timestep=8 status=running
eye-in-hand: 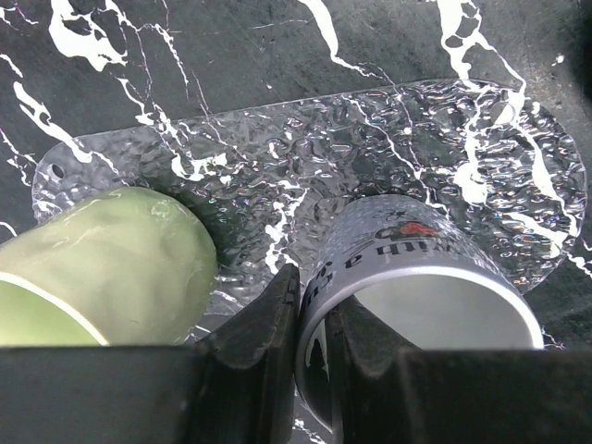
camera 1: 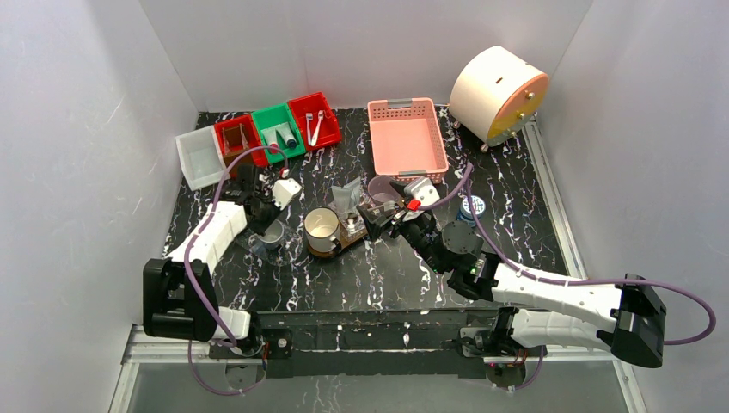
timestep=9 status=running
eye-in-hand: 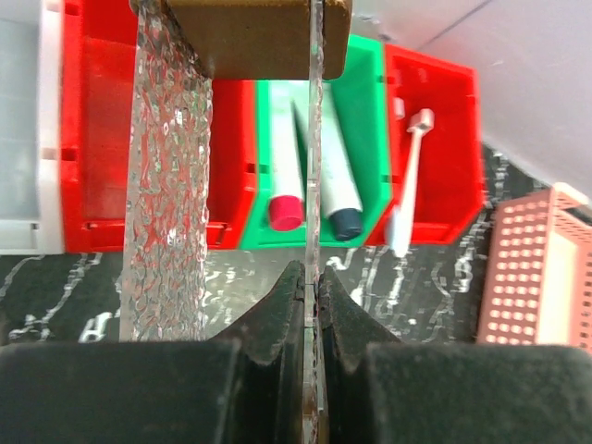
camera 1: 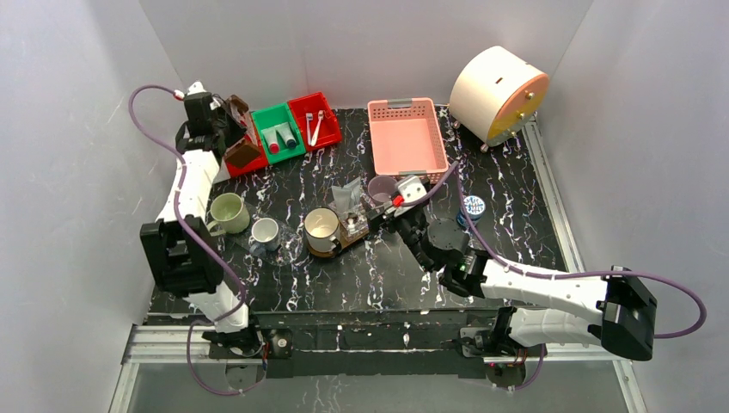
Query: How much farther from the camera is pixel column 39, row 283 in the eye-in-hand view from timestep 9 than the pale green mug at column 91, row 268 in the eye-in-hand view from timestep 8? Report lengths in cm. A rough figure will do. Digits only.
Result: 14
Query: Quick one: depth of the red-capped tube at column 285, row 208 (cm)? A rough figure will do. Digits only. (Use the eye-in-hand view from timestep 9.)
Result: 31
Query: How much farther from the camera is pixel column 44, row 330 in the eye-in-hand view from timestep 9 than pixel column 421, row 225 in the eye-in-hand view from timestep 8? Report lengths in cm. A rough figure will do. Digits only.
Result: 17
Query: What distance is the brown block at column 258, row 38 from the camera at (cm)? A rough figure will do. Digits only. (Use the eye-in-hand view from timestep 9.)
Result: 15
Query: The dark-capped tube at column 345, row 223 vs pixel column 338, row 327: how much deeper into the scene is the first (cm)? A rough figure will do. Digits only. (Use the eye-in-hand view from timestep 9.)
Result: 24
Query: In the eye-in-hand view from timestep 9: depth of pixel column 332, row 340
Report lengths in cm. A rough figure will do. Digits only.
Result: 8
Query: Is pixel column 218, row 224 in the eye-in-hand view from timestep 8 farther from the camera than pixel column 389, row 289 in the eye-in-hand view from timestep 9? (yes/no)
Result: No
